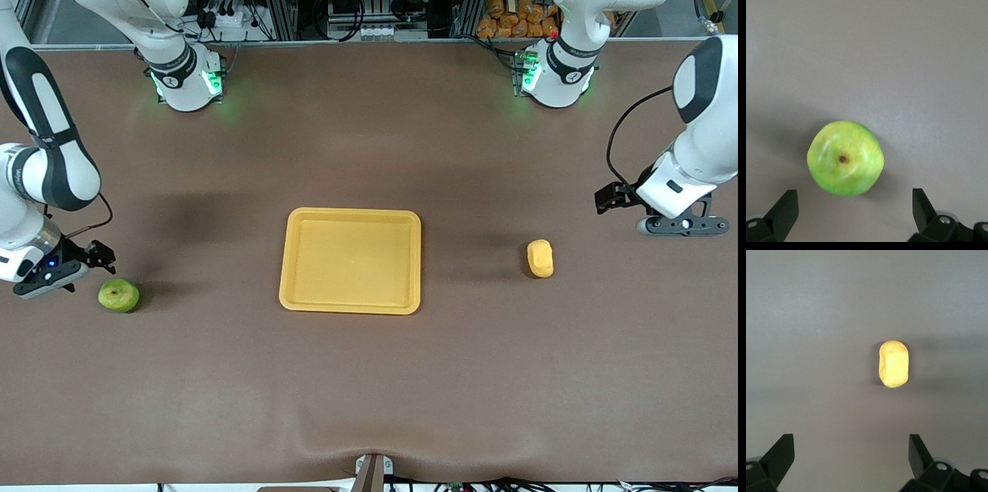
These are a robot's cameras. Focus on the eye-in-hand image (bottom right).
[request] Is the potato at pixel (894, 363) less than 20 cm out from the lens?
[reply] No.
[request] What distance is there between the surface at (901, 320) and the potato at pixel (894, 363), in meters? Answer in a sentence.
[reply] The segment joining the surface at (901, 320) and the potato at pixel (894, 363) has a length of 0.094 m.
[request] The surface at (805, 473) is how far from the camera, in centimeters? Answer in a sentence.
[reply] In camera coordinates, the surface at (805, 473) has a depth of 49.1 cm.
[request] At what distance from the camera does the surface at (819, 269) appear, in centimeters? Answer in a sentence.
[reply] The camera sees the surface at (819, 269) at a depth of 37.8 cm.
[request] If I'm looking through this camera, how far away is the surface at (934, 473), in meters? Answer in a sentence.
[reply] From the lens, the surface at (934, 473) is about 0.099 m away.
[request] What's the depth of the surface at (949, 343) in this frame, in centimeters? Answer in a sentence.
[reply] Along the camera's viewing axis, the surface at (949, 343) is 40.5 cm out.
